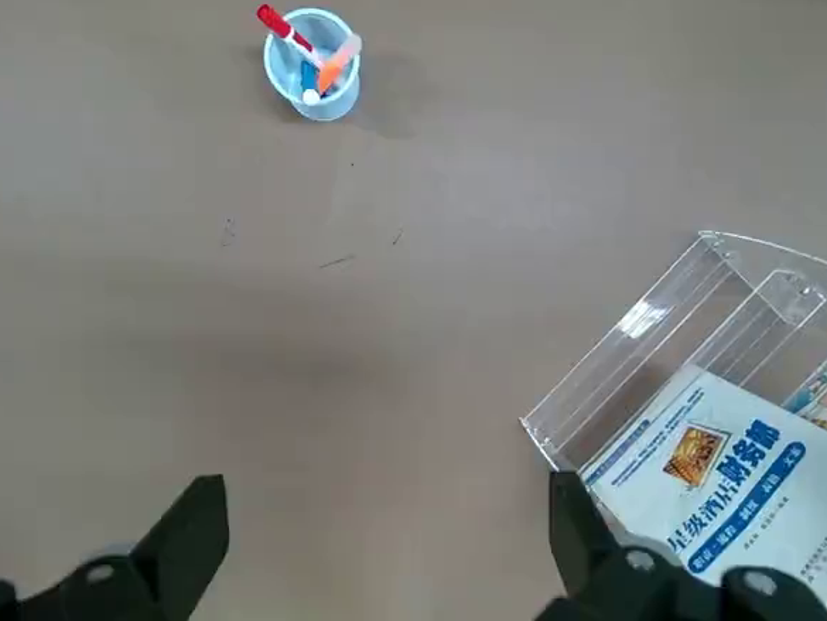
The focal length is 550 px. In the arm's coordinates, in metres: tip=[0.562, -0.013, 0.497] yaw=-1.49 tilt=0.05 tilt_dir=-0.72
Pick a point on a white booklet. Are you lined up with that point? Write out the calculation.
White booklet: at (721, 476)
Where the gripper would land: (403, 296)
Offset right in the picture ≈ 0.275 m
Offset up in the picture ≈ -0.139 m
Picture right, in the arm's axes = (cos(yaw), sin(yaw)) = (cos(-1.49), sin(-1.49)) = (0.081, -0.997)
Picture up, in the arm's axes = (-sin(yaw), cos(yaw)) = (0.997, 0.081)
Move = offset right * picture right + offset up * picture up = 0.275 * (0.081, -0.997) + (-0.139) * (0.997, 0.081) = (-0.116, -0.285) m
Target = tip + move = (0.562, -0.013) + (-0.116, -0.285) = (0.446, -0.298) m
Length of the move = sqrt((-0.116)^2 + (-0.285)^2) = 0.308 m
Lined up (within 0.02 m)? 0.308 >= 0.02, so no
